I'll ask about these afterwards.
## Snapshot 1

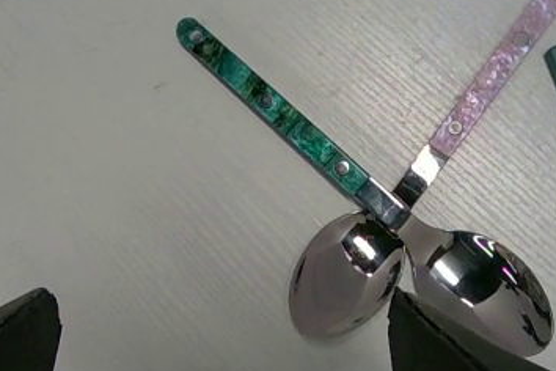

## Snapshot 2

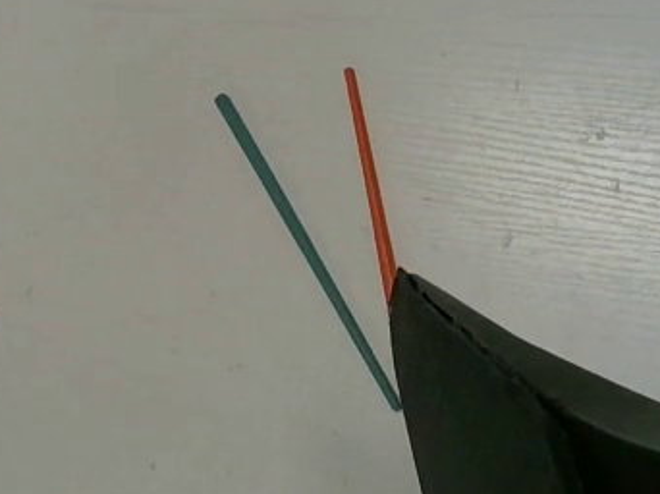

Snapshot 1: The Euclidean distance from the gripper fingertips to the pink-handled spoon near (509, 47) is 8 inches.
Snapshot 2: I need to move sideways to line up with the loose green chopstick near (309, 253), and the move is 2 inches right.
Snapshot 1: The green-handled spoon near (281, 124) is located 6 inches from the end effector's fingertips.
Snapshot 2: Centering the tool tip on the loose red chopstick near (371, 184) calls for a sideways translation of 3 inches right.
